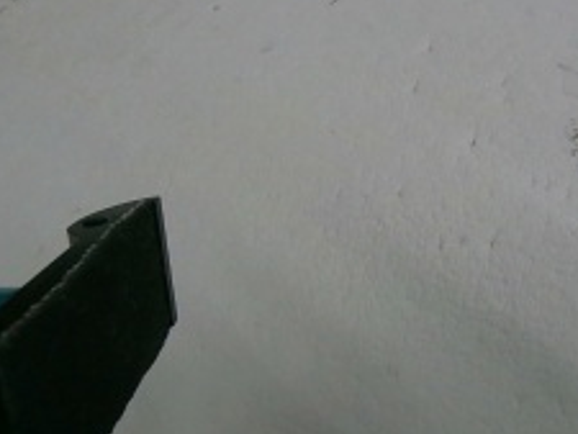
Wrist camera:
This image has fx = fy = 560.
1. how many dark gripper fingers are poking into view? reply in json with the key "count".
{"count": 1}
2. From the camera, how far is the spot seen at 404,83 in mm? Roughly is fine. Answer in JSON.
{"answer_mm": 176}
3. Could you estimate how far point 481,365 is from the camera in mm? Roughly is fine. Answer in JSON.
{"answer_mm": 127}
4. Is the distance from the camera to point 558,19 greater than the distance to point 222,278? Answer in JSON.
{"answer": true}
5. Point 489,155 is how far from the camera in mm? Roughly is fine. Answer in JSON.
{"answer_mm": 156}
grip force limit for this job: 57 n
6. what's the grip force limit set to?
57 n
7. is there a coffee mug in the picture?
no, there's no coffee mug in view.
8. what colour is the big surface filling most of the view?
it's a pale greyish white.
